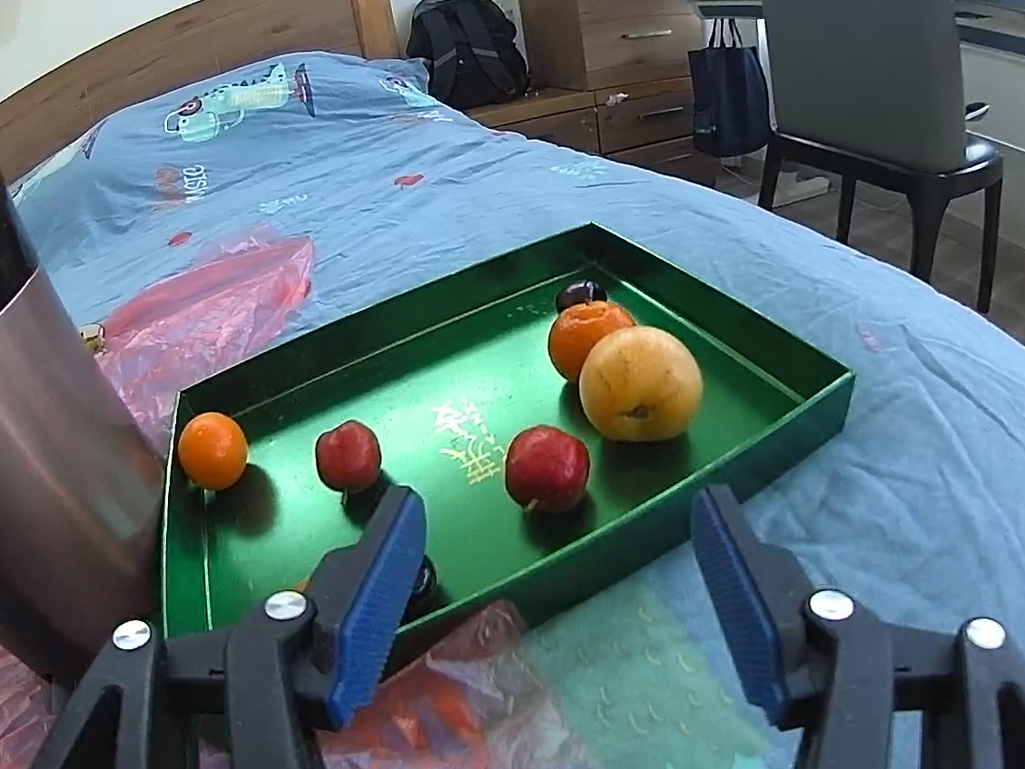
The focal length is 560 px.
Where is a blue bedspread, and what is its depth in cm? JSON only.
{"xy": [974, 485], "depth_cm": 17.6}
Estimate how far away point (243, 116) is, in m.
1.034
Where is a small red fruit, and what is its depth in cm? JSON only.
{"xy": [349, 456], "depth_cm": 23.2}
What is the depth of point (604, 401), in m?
0.232
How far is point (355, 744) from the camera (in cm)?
12.9
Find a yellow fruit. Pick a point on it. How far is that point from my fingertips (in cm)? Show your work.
Where the fingertips would meet: at (562, 504), depth ~ 12.9 cm
Yellow fruit: at (642, 386), depth ~ 22.4 cm
Ahead = object depth - fingertip depth = 22.4 - 12.9 = 9.5 cm
Right of the fingertips ~ 3.3 cm
Down from the fingertips ~ -2.2 cm
Total distance = sqrt(ahead**2 + right**2 + down**2) = sqrt(9.5**2 + 3.3**2 + (-2.2)**2) = 10.3 cm
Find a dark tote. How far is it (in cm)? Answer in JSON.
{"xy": [733, 103], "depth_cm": 147.4}
